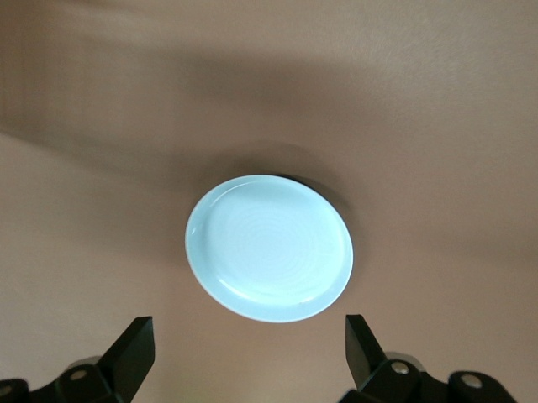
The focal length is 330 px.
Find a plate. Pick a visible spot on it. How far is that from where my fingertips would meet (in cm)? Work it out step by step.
Where the fingertips would meet: at (249, 321), depth ≈ 16.4 cm
Plate: at (267, 243), depth ≈ 36.2 cm
Ahead = object depth − fingertip depth = 36.2 − 16.4 = 19.8 cm
Right of the fingertips ≈ 0.7 cm
Down from the fingertips ≈ -1.4 cm
Distance = √(ahead² + right² + down²) = √(19.8² + 0.7² + (-1.4)²) = 19.9 cm
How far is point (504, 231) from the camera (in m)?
0.310
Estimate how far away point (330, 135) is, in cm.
30.8
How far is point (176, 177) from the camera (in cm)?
35.6
